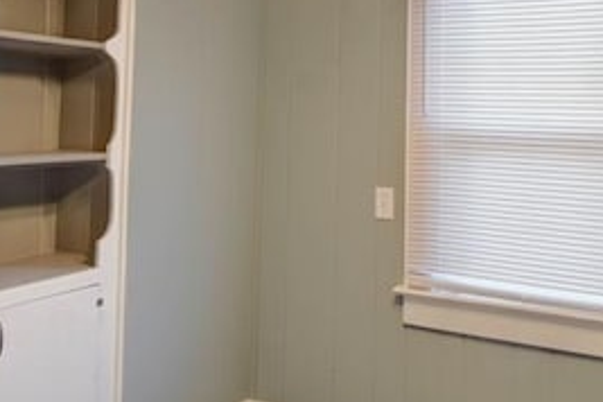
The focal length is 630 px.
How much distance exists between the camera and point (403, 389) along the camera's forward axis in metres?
2.77

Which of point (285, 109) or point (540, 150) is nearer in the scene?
point (540, 150)

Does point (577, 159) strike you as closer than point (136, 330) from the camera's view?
Yes

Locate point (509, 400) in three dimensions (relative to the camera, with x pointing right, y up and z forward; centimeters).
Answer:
(83, -77, 251)

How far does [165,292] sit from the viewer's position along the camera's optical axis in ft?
8.90

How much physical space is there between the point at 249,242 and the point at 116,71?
1067 millimetres

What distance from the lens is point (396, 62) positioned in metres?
2.60

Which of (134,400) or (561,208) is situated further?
(134,400)

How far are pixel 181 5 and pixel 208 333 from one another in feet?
4.63

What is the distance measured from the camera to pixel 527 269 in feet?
7.74

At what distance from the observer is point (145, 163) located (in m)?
2.53

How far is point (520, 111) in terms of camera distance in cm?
230

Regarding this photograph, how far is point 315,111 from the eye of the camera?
286cm

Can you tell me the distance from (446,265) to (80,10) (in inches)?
69.1

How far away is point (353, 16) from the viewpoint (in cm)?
269

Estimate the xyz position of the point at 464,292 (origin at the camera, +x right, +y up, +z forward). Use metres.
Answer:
(0.66, -0.36, 2.53)

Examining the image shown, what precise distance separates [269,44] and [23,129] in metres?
1.09

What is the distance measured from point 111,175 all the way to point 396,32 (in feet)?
4.10

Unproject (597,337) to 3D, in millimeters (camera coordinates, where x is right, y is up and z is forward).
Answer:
(1085, -494, 2253)

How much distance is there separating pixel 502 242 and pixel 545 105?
0.56 metres

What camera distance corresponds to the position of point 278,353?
3115 millimetres
